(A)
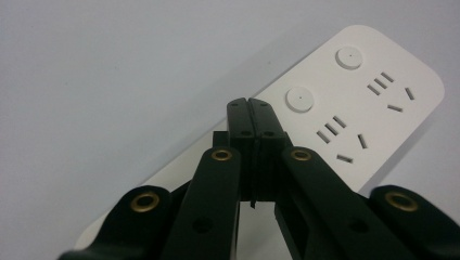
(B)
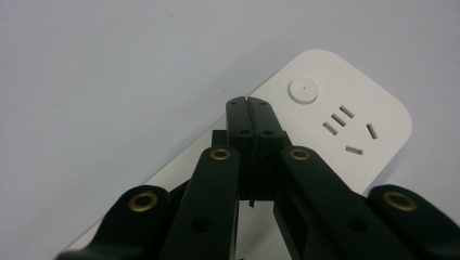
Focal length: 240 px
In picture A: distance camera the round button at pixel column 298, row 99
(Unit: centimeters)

about 12.4 cm

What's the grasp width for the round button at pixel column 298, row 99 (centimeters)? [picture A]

about 1.4 cm

